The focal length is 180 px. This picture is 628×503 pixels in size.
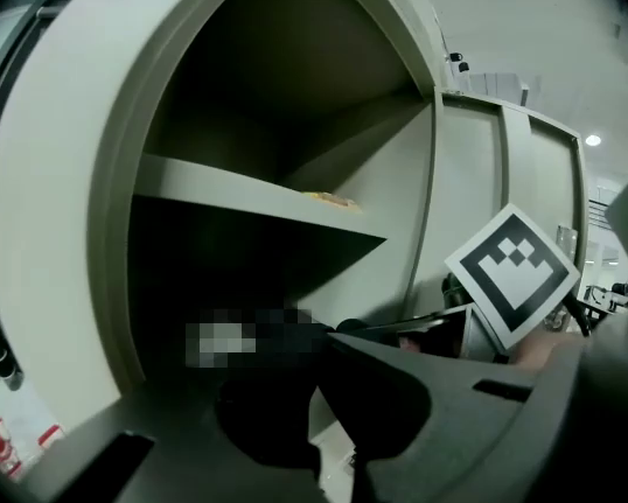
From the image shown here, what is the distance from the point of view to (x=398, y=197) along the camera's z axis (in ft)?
0.77

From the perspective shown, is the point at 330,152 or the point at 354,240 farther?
the point at 330,152

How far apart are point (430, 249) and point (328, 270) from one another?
0.18 m

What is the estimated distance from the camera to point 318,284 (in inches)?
13.71

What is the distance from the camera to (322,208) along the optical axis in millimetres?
145

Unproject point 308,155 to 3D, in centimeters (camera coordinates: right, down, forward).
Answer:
(-1.2, -22.2, 37.7)

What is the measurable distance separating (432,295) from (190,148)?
52.9 cm

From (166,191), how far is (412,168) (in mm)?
272

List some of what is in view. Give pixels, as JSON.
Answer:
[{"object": "black mass", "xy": [264, 418]}]

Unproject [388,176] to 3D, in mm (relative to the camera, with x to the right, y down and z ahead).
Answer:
(113, -113, 244)

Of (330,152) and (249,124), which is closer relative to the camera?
(330,152)

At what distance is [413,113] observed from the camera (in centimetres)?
20.5

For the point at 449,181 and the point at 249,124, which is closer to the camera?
the point at 449,181

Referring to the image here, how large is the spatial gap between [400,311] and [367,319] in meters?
0.06

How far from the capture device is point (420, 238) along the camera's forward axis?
0.21m

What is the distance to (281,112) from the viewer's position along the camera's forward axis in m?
0.35

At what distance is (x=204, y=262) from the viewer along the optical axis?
1.294 feet

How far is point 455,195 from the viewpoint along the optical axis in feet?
0.60
